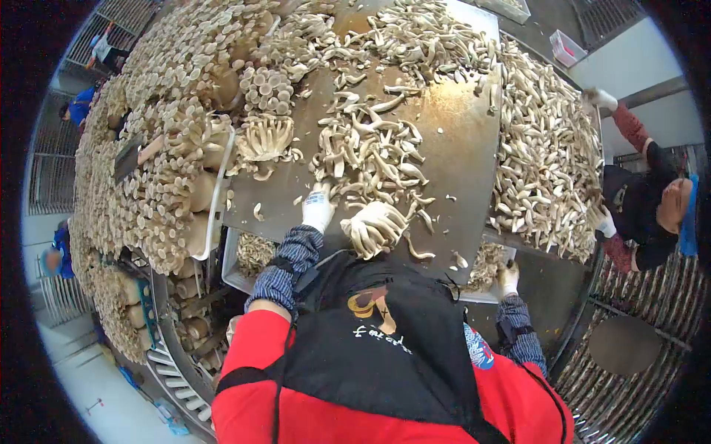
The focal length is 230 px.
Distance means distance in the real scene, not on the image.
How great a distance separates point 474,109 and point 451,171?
23.6 cm

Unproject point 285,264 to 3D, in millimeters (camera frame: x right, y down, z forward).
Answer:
(-171, 89, 439)

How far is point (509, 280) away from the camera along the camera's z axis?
1.717 ft

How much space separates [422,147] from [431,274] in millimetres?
385

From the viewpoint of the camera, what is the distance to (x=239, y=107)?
593mm

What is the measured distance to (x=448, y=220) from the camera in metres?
0.650

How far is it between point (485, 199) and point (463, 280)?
0.268m

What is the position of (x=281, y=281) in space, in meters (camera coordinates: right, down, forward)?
(-0.168, 0.115, 0.404)

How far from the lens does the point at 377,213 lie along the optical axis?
1.984 ft

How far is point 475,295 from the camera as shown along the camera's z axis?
1387 millimetres

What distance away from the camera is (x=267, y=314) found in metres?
0.322

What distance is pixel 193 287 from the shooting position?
113.9 cm

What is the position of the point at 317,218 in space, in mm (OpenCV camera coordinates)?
(-129, -8, 569)

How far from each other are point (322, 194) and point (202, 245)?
472 millimetres

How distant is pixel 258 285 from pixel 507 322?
1.832 feet

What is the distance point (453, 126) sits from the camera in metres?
0.624

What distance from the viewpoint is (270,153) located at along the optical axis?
56.6 cm

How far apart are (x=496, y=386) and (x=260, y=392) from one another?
0.842ft
